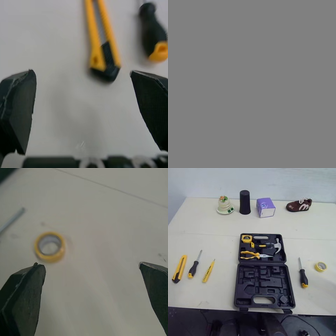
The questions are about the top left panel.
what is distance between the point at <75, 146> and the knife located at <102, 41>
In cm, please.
11.6 centimeters

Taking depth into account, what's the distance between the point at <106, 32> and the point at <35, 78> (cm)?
11.4 centimeters

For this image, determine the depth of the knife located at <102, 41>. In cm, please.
16.3 centimeters

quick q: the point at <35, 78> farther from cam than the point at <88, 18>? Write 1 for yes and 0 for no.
0

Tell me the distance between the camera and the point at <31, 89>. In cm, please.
8.2 centimeters

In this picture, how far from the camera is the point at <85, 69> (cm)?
15.2 centimeters

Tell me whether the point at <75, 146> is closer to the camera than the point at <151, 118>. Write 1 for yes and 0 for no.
0

